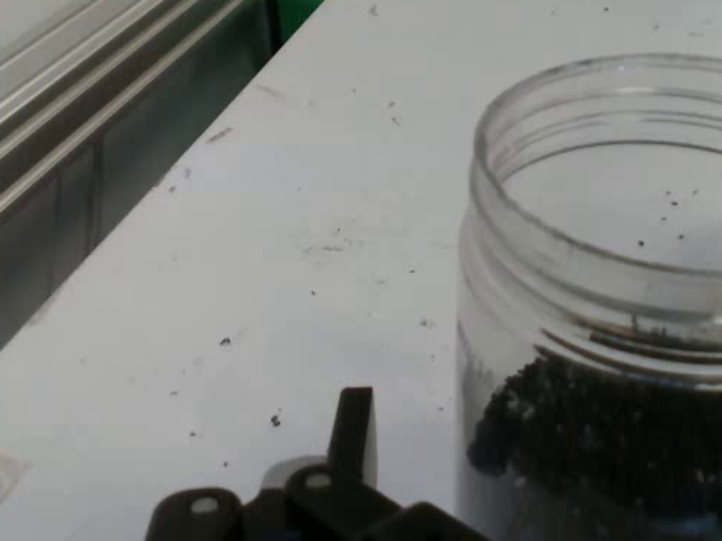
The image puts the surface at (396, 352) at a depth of 358 mm.
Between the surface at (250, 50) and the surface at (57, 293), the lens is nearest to the surface at (57, 293).
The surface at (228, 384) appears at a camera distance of 350 mm.
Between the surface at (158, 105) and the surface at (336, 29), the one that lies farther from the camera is the surface at (158, 105).
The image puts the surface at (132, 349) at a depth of 368 mm.
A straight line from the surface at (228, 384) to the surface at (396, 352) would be 68 mm long.
